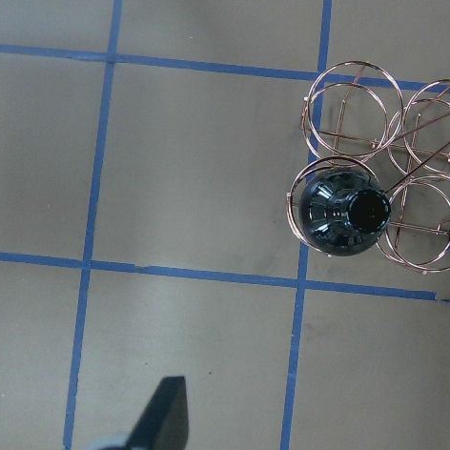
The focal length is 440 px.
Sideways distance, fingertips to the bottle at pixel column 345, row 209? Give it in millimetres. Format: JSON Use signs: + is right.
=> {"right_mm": 22}
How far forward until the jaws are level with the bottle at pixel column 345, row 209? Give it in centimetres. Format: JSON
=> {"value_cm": 9.9}
